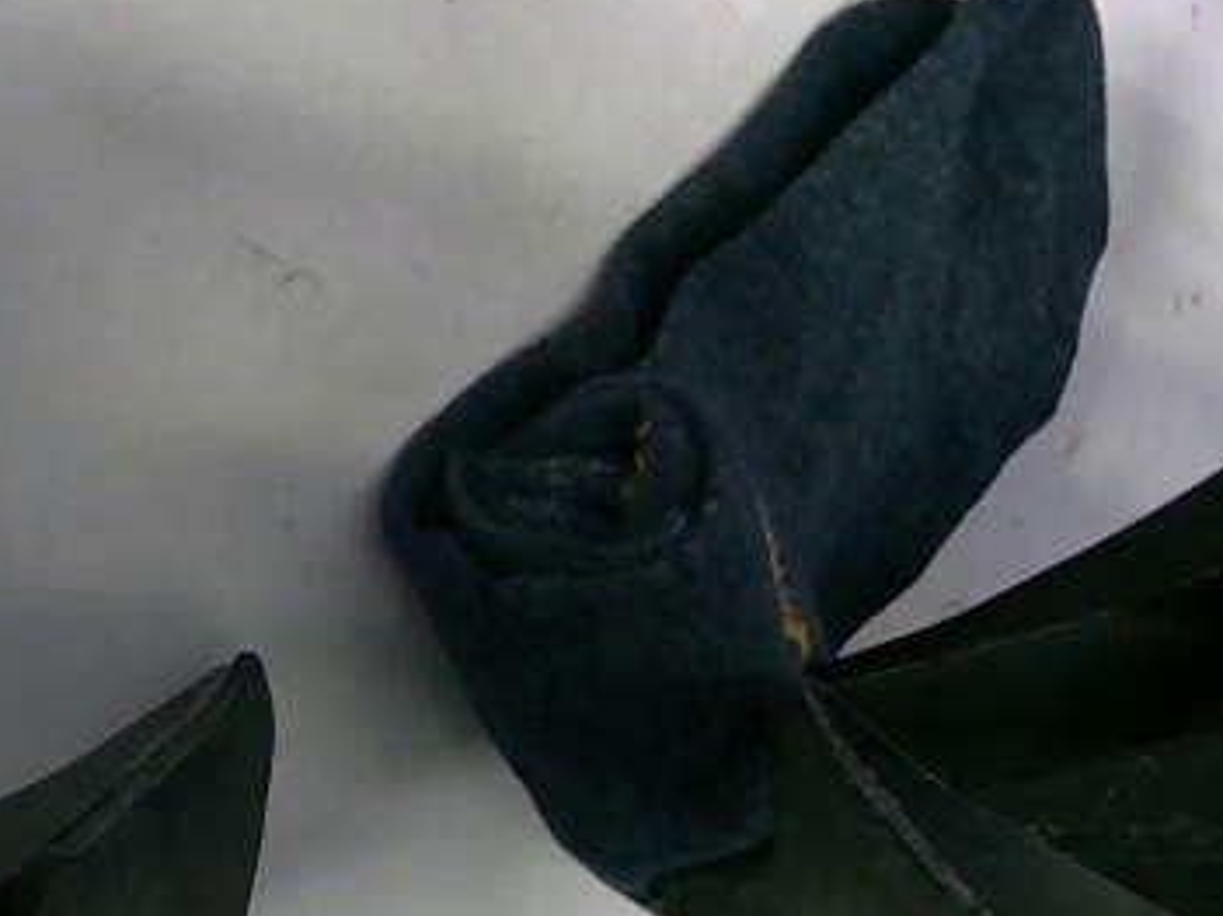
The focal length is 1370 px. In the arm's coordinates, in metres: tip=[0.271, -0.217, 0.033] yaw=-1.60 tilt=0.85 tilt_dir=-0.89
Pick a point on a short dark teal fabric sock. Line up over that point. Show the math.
Short dark teal fabric sock: pixel (660, 513)
Going straight down, the gripper lands at: (462, 670)
Error right in the picture ≈ 0.020 m
Error up in the picture ≈ 0.018 m
Picture right, in the arm's axes = (cos(yaw), sin(yaw)) = (cos(-1.60), sin(-1.60)) = (-0.029, -1.000)
Picture up, in the arm's axes = (-sin(yaw), cos(yaw)) = (1.000, -0.029)
Move = error right × picture right + error up × picture up = 0.020 × (-0.029, -1.000) + 0.018 × (1.000, -0.029) = (0.017, -0.021) m
New position = tip + move = (0.271, -0.217) + (0.017, -0.021) = (0.288, -0.238) m
Distance to move = √(0.017² + (-0.021)²) = 0.027 m
Lined up before the move (within 0.02 m)? 0.027 ≥ 0.02, so no
